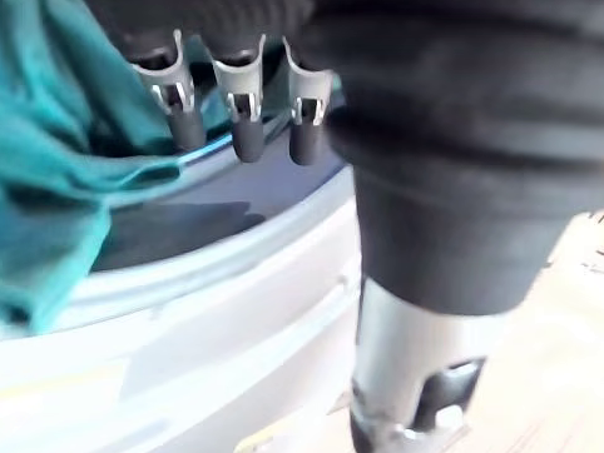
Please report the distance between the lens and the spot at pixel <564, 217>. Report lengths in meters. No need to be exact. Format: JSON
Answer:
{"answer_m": 0.07}
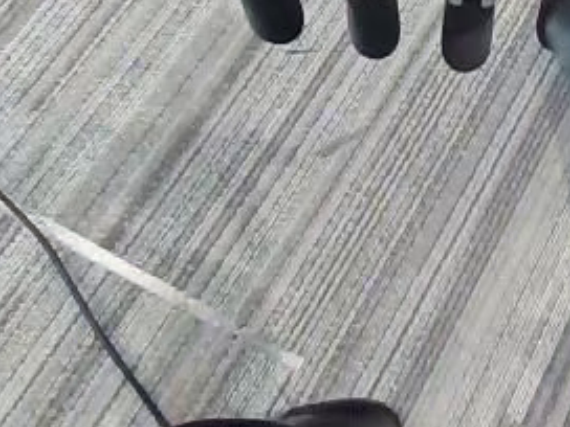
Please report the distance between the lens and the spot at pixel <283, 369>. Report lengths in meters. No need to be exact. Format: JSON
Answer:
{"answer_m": 0.60}
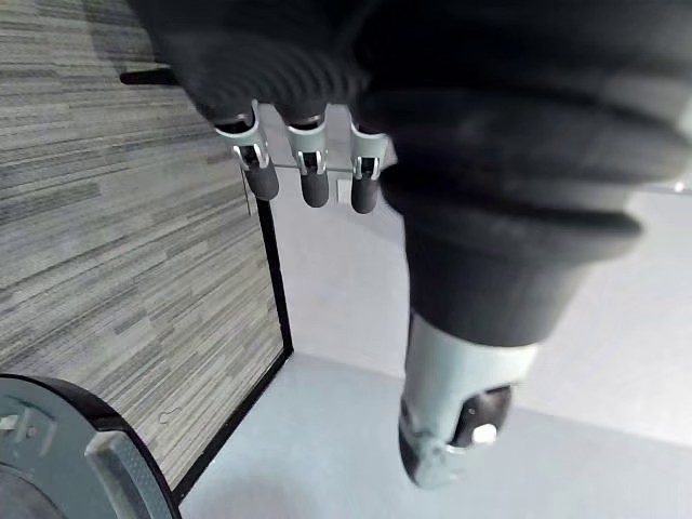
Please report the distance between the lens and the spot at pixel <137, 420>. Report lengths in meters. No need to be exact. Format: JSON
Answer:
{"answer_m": 0.83}
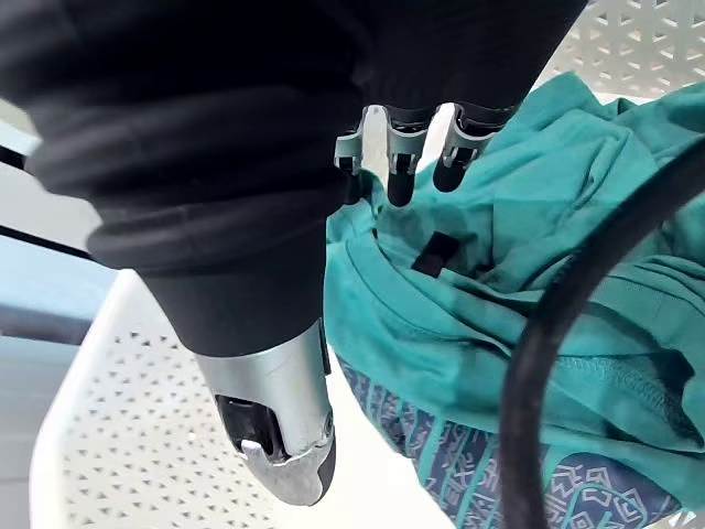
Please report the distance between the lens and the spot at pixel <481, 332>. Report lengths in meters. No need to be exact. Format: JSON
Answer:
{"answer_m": 0.16}
